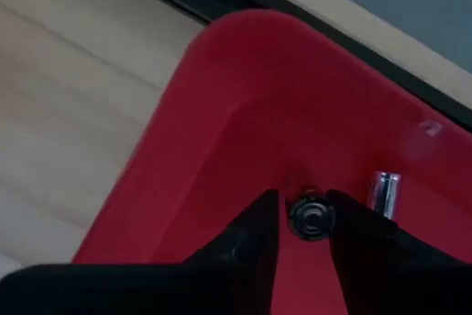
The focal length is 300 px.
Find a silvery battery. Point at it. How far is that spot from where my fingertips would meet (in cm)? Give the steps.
Where the fingertips would meet: pixel (301, 202), depth ~ 10.9 cm
Silvery battery: pixel (383, 191), depth ~ 13.4 cm
Ahead = object depth - fingertip depth = 13.4 - 10.9 = 2.5 cm
Right of the fingertips ~ 3.9 cm
Down from the fingertips ~ -0.1 cm
Total distance = sqrt(ahead**2 + right**2 + down**2) = sqrt(2.5**2 + 3.9**2 + (-0.1)**2) = 4.6 cm
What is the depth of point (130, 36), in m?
0.129
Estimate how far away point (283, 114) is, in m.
0.134
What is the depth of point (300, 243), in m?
0.139
